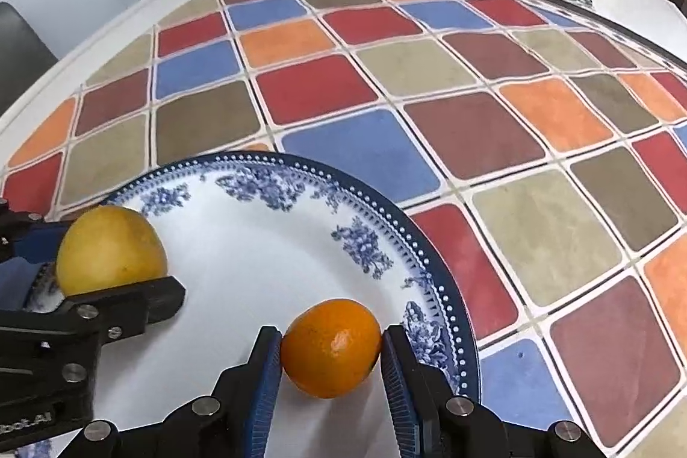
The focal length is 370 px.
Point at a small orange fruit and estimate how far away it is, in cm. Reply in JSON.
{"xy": [330, 348], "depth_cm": 10.5}
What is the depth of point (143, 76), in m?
0.265
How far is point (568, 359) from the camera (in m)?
0.131
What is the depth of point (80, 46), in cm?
33.6
